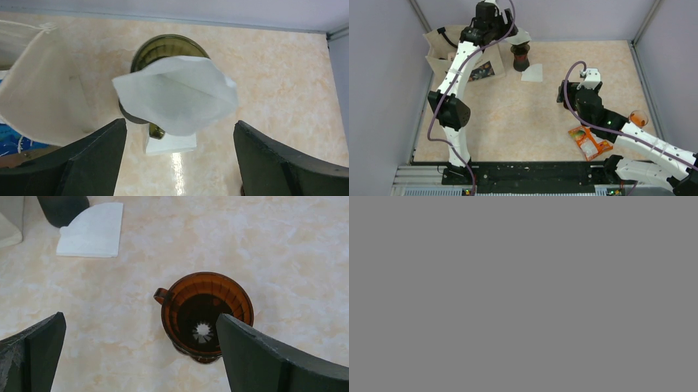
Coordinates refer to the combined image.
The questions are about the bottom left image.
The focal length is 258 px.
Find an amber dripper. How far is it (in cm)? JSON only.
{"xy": [206, 314], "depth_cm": 37.1}
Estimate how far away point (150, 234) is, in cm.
46.0
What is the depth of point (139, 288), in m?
0.42
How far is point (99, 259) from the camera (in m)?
0.46
